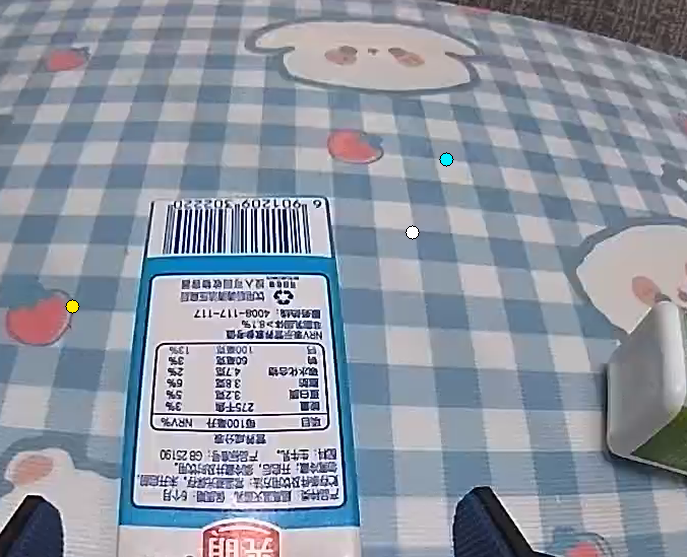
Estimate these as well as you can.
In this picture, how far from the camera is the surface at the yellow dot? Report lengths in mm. I'd estimate 196 mm.
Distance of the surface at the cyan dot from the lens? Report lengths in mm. Close to 269 mm.
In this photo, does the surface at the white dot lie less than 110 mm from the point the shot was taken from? no
